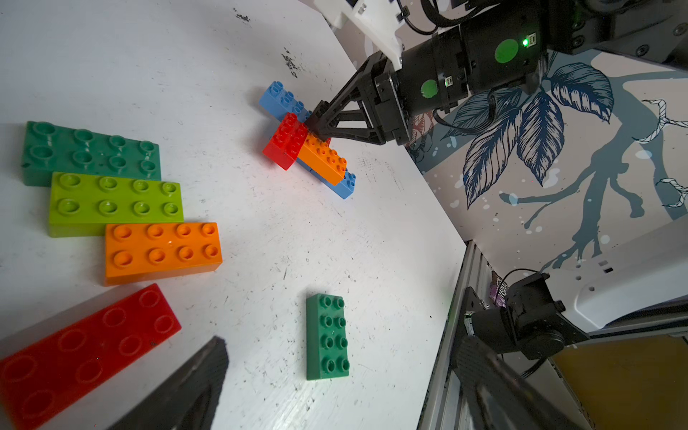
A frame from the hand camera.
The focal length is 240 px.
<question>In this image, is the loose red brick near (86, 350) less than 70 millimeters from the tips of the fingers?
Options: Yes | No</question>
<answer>No</answer>
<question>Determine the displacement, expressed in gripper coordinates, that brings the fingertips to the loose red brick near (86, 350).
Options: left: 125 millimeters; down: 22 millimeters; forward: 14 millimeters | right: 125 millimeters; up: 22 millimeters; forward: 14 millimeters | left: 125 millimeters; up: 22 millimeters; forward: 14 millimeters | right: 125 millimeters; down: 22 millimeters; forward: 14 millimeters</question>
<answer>left: 125 millimeters; down: 22 millimeters; forward: 14 millimeters</answer>
